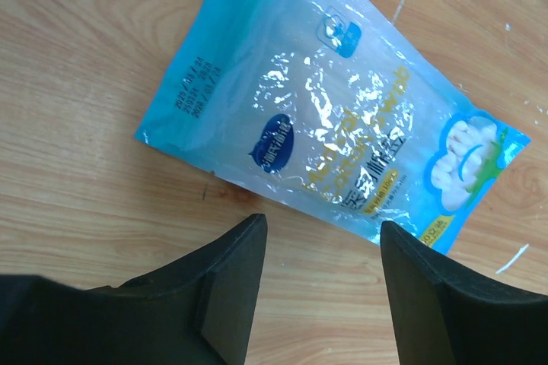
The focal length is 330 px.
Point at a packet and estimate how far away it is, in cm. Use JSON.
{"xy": [329, 144], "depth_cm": 13.9}
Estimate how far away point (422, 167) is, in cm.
15.9
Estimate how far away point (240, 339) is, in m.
0.110
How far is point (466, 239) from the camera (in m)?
0.214
